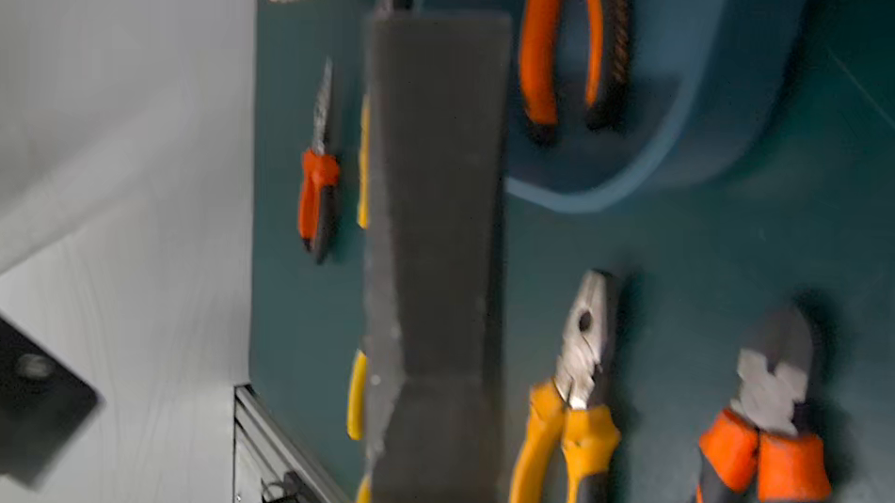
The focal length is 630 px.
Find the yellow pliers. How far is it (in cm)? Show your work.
Position in the image: (567, 419)
Opposite edges: (525, 434), (613, 449)
Size in pixels = sqrt((613 - 525)^2 + (449 - 434)^2) = 89 px
Physical size ≈ 4.5 cm
Distance from the camera = focal length * physical size / size in pixels = 630 * 4.5 / 89 = 31.9 cm
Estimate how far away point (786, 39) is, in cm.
20.0
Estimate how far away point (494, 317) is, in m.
0.07
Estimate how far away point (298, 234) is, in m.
0.62
